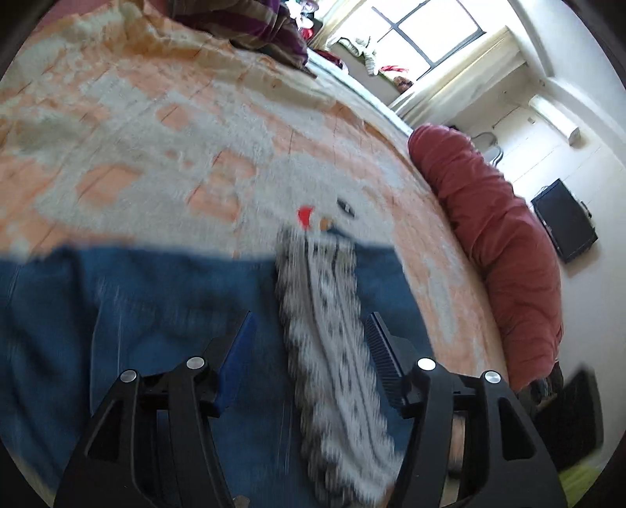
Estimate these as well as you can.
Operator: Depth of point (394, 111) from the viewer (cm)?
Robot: 245.8 cm.
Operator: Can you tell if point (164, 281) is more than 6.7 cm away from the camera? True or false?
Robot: true
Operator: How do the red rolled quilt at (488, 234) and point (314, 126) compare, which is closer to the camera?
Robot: Looks like point (314, 126).
